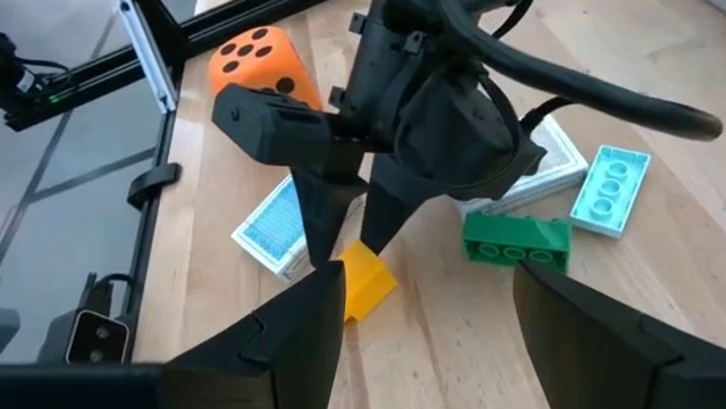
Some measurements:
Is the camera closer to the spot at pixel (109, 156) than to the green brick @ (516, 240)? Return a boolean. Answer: False
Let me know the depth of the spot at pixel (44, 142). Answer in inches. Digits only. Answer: 97.3
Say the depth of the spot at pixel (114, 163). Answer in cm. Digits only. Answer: 209.2
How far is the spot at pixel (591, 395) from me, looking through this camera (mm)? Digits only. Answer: 70
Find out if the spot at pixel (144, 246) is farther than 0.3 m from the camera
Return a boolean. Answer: True
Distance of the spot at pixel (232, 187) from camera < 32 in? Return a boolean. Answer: True
